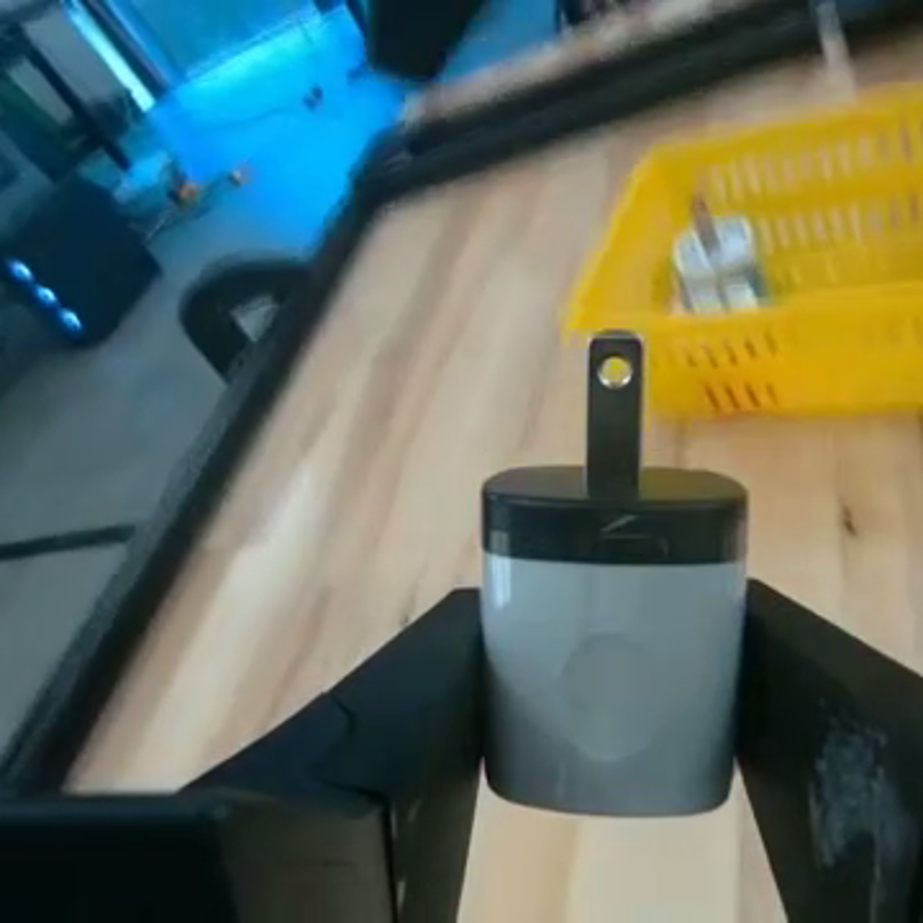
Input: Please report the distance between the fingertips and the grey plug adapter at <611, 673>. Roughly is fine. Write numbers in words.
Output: Three centimetres
